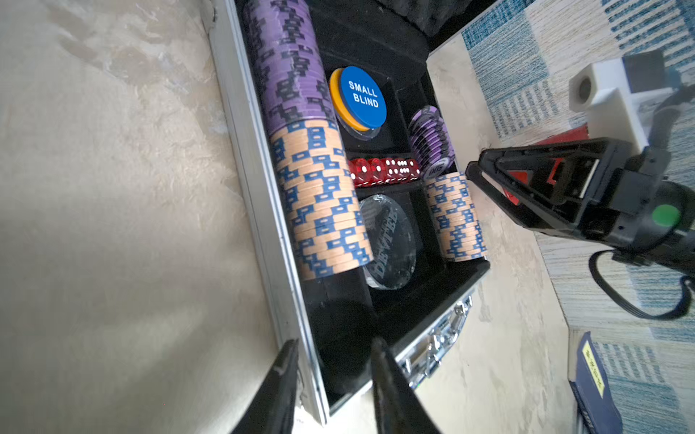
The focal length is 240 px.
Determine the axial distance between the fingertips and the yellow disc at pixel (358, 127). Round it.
Roughly 12 centimeters.
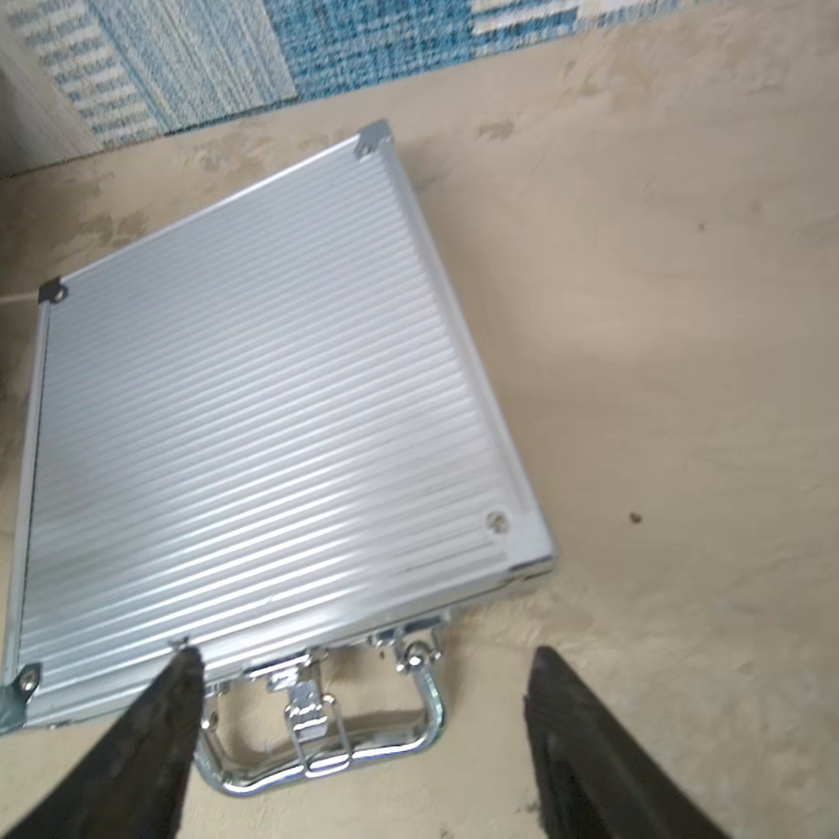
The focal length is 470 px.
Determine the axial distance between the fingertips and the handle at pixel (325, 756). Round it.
Roughly 5 centimeters.
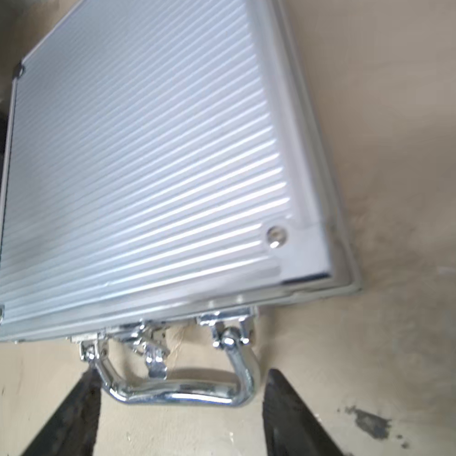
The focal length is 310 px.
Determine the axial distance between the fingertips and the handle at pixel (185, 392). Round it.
Roughly 5 centimeters.
